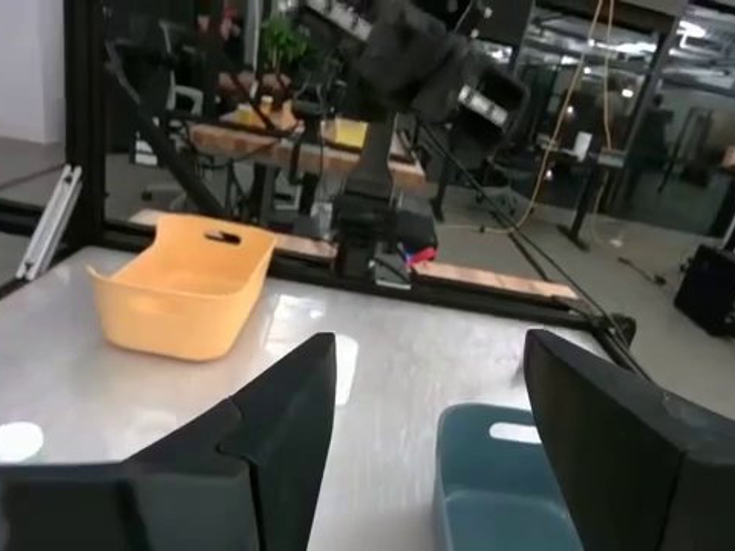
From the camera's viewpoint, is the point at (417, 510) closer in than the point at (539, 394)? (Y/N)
N

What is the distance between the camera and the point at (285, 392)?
3.0 in

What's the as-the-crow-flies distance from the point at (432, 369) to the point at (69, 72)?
21.2 in

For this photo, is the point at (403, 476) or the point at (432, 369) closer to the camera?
the point at (403, 476)

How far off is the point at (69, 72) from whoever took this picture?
23.2 in

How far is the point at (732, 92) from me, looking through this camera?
165.8 in

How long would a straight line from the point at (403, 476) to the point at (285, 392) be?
14.0 in

